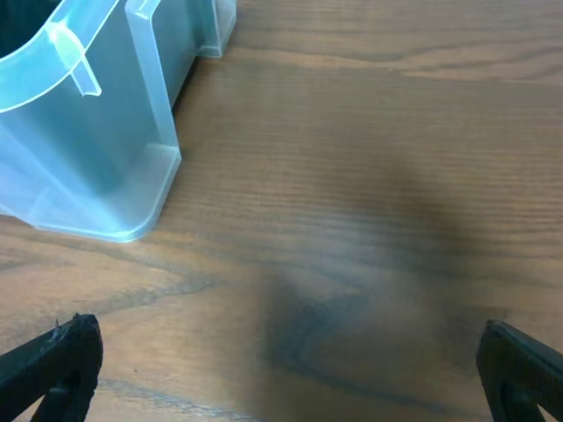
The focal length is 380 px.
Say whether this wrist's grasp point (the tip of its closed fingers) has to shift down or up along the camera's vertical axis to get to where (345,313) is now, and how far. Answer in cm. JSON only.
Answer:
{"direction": "down", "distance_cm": 2.0}

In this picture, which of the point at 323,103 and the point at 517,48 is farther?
the point at 517,48

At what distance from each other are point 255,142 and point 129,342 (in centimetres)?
14.6

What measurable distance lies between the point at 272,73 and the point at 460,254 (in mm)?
191

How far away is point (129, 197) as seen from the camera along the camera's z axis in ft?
0.694

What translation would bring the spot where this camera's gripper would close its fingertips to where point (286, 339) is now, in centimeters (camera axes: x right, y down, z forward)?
(0.1, 3.2, 10.2)

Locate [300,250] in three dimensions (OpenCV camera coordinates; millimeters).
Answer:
(11, 23, 222)

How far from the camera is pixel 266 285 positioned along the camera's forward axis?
212 millimetres

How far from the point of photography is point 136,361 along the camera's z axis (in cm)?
19.4

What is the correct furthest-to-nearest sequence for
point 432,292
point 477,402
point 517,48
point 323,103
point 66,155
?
1. point 517,48
2. point 323,103
3. point 432,292
4. point 477,402
5. point 66,155

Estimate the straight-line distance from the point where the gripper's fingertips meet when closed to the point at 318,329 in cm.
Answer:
10.9

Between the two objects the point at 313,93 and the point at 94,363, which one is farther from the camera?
the point at 313,93

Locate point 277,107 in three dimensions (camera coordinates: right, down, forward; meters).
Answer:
(-0.003, -0.076, 0.278)

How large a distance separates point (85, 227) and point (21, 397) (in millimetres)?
165

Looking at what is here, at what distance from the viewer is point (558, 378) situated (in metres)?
0.067

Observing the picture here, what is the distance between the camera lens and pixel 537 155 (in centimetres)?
25.1

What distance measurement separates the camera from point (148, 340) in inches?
7.84

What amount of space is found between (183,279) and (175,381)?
0.174ft

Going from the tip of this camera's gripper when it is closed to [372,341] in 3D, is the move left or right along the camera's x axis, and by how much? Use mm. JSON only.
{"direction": "right", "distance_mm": 45}

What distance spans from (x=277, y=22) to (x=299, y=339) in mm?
265

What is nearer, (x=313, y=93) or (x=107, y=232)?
(x=107, y=232)

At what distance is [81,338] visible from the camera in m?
0.087

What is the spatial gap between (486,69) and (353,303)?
220mm

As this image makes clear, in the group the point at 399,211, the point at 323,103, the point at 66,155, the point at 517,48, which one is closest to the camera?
the point at 66,155

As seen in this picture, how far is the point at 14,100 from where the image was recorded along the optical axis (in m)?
0.109

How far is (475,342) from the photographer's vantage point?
0.193m

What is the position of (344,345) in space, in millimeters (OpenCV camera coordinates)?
(32, 69, 195)
